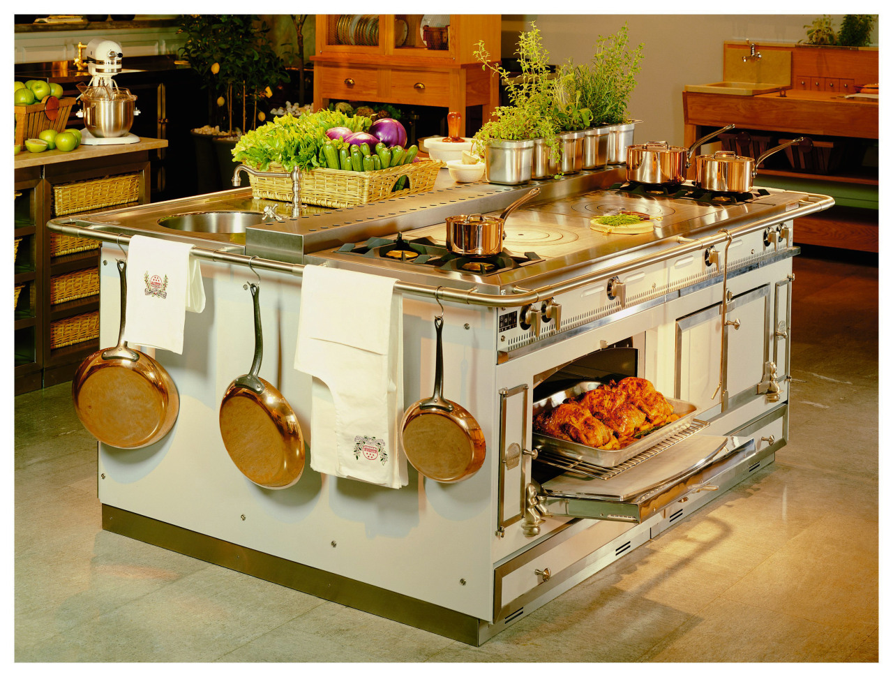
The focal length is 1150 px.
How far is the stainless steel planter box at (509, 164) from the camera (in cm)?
388.9
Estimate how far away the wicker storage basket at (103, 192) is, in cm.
498.8
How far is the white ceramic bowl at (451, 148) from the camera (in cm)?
444.1
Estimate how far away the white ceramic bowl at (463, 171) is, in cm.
405.1
